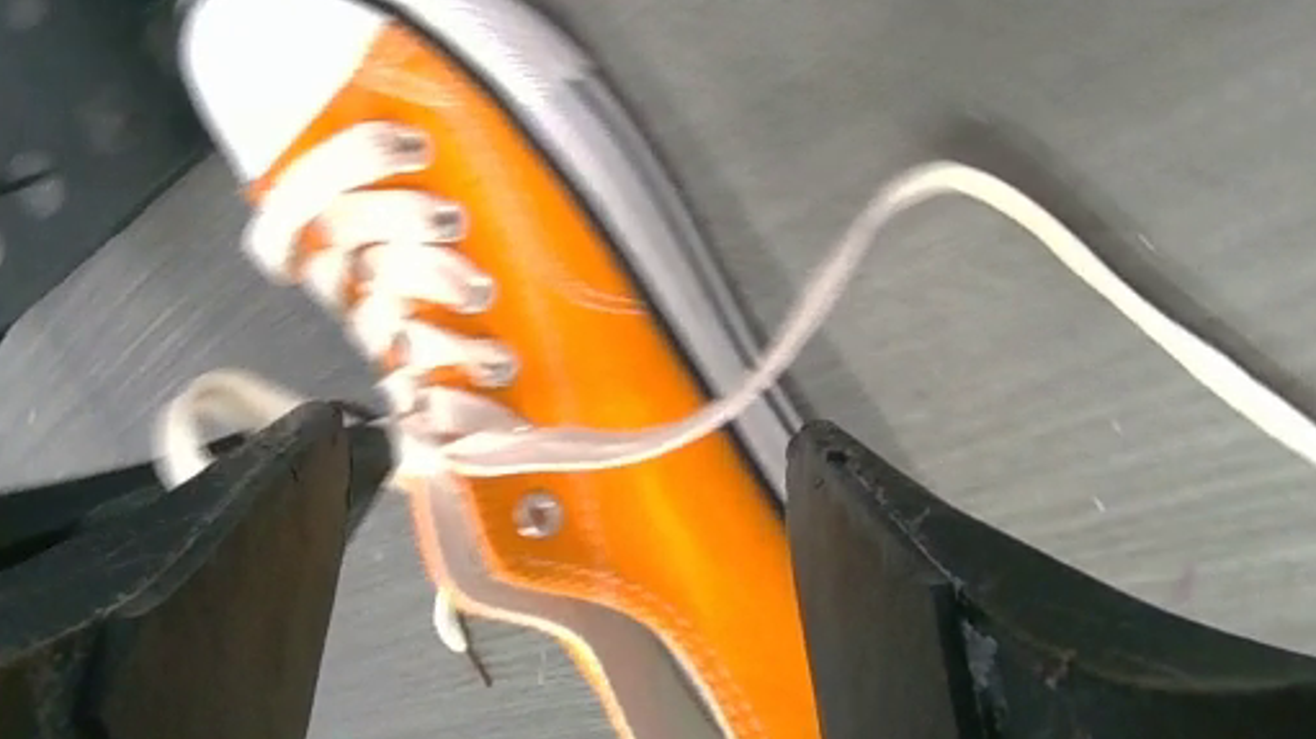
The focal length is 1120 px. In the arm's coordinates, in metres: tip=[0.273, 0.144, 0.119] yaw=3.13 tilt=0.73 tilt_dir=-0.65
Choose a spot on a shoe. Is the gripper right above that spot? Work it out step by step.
Shoe: at (624, 472)
Where the gripper would land: (881, 203)
Offset right in the picture ≈ -0.028 m
Offset up in the picture ≈ -0.050 m
Picture right, in the arm's axes = (cos(yaw), sin(yaw)) = (cos(3.13), sin(3.13)) = (-1.000, 0.012)
Picture up, in the arm's axes = (-sin(yaw), cos(yaw)) = (-0.012, -1.000)
Move = offset right × picture right + offset up × picture up = -0.028 × (-1.000, 0.012) + (-0.050) × (-0.012, -1.000) = (0.029, 0.050) m
Goal = tip + move = (0.273, 0.144) + (0.029, 0.050) = (0.302, 0.194) m
Length of the move = √(0.029² + 0.050²) = 0.058 m
Lined up (within 0.02 m)? 0.058 ≥ 0.02, so no
